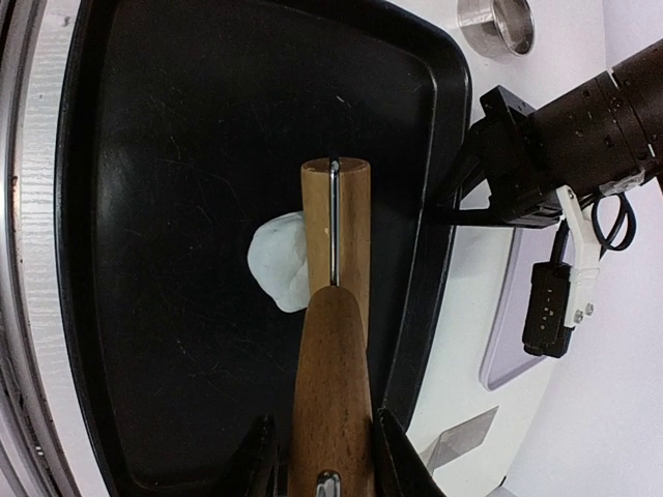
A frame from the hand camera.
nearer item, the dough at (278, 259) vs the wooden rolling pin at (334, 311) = wooden rolling pin
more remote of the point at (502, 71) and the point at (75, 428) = point at (502, 71)
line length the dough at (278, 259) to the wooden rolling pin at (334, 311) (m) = 0.07
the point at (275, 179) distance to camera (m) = 0.19
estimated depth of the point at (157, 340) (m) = 0.18
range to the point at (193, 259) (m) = 0.18
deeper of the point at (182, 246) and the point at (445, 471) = point at (445, 471)
